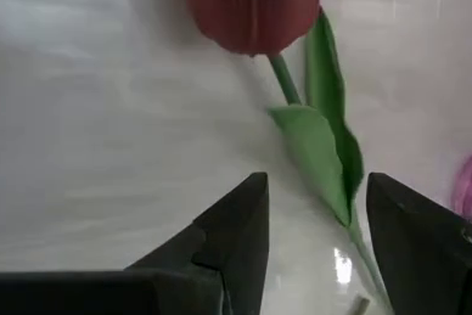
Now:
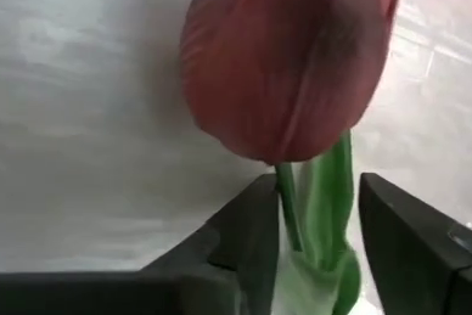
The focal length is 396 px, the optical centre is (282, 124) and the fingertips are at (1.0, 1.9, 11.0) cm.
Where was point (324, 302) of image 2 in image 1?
[331, 164]
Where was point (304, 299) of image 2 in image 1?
[313, 170]
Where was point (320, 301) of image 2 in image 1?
[328, 163]
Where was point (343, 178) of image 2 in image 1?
[335, 70]
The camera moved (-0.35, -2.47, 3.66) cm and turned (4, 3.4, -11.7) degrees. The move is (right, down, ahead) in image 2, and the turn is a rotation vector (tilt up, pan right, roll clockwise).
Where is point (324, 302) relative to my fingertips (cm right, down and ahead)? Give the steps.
In image 1: (331, 164)
Lens distortion: small
Corrected for the turn = (331, 164) rotated by (-4, -3.4, 11.7) degrees = (296, 199)
Parallax in y = 199 - 302 = -103 px
Pixels from centre = 199 - 124 = 75 px
Depth = (focal length * move down - pixels from centre * move ahead) / parallax = (396 * (-2.47) - 75 * 3.66) / (-103) = (-978.12 - 274.5) / (-103) = -1252.62 / (-103) = 12.2 cm
Right of the camera = (x - centre x) * depth / focal length = (324 - 282) * 12.2 / 396 = 1.3 cm
Down from the camera = (y - centre y) * depth / focal length = (302 - 124) * 12.2 / 396 = 5.5 cm
Offset = (right, down, depth) - fingertips = (1.3, 5.5, 12.2) - (1.0, 1.9, 11.0) = (0.3, 3.6, 1.2) cm
Between the fingers? no
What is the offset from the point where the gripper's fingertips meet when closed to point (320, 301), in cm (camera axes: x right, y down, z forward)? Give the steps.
In image 1: (328, 163)
Lens distortion: small
Corrected for the turn = (328, 163) rotated by (-4, -3.4, 11.7) degrees = (293, 197)
Parallax in y = 197 - 301 = -104 px
Pixels from centre = 197 - 124 = 73 px
Depth = (focal length * move down - pixels from centre * move ahead) / parallax = (396 * (-2.47) - 73 * 3.66) / (-104) = (-978.12 - 267.18) / (-104) = -1245.3 / (-104) = 12.0 cm
Right of the camera = (x - centre x) * depth / focal length = (320 - 282) * 12.0 / 396 = 1.2 cm
Down from the camera = (y - centre y) * depth / focal length = (301 - 124) * 12.0 / 396 = 5.4 cm
Offset = (right, down, depth) - fingertips = (1.2, 5.4, 12.0) - (1.0, 1.9, 11.0) = (0.2, 3.5, 1.0) cm
Between the fingers? no
